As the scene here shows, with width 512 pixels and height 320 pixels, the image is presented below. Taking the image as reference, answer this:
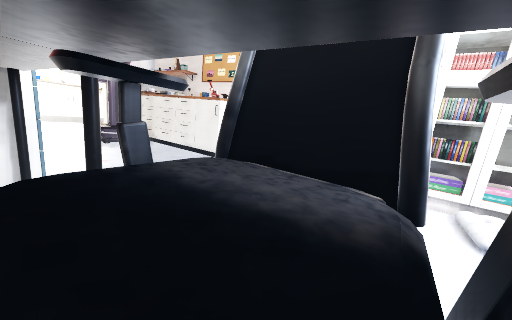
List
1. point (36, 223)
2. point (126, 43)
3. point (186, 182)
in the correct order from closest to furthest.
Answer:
point (36, 223) → point (186, 182) → point (126, 43)

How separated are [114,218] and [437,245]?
1582mm

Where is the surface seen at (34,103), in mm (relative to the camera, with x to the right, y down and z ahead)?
(-1217, -310, 1130)

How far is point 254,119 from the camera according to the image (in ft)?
1.851

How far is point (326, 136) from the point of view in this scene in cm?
47.5

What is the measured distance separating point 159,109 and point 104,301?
3620 mm

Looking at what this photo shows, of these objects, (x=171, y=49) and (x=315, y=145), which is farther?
(x=315, y=145)

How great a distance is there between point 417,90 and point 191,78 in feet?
12.178

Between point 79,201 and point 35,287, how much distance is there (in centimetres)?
12.8

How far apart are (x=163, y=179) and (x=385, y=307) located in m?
0.306

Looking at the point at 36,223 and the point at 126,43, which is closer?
the point at 36,223

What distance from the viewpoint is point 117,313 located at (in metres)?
0.110

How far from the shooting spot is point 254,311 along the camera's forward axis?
120 millimetres

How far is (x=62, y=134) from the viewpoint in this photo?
3.345 meters

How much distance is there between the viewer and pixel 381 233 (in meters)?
0.229

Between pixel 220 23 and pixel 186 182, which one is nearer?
pixel 220 23

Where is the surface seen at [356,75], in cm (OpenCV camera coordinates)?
(21.6, -18.2, 44.2)

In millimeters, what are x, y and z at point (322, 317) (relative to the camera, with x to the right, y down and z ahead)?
(39, 93, 121)

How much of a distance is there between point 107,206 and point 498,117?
228.3 cm

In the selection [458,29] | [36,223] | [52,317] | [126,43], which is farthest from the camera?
[126,43]

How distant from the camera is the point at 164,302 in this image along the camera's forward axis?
119 mm

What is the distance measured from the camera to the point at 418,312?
0.139 metres

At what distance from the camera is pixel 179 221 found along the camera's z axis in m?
0.208
